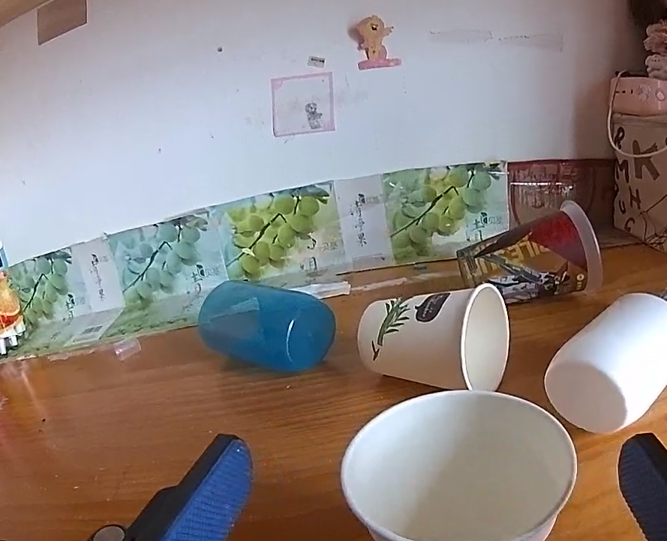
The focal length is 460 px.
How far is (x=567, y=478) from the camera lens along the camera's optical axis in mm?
108

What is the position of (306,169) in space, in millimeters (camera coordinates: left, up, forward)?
(34, 119, 540)

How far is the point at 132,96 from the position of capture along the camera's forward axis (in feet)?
1.659

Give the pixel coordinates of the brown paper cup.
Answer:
(467, 527)

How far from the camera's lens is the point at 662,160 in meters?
0.415

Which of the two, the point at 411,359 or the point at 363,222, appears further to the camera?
the point at 363,222

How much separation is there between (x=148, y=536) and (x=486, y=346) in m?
0.243

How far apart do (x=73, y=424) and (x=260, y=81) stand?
0.406 meters

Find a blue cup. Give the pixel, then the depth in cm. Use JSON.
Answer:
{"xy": [268, 327], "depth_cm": 33.4}

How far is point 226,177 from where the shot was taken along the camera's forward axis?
0.542 meters

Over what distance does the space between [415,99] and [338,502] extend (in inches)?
17.64

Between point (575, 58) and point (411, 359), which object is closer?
point (411, 359)

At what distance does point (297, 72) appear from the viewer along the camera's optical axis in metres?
0.505

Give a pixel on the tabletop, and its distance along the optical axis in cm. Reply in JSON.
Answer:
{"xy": [55, 407], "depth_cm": 36.4}

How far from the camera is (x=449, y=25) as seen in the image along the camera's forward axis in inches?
19.09

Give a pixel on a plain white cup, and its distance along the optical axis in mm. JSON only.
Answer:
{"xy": [617, 360], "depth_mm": 199}

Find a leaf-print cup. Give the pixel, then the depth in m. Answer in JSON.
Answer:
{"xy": [434, 338], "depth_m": 0.261}

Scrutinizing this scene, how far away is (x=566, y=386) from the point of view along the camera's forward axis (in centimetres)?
22.0

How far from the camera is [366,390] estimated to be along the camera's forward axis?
1.019 feet

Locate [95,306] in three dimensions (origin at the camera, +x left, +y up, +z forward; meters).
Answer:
(0.338, -0.042, 0.587)

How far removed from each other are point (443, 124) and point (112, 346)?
457 mm

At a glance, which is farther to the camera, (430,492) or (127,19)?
(127,19)
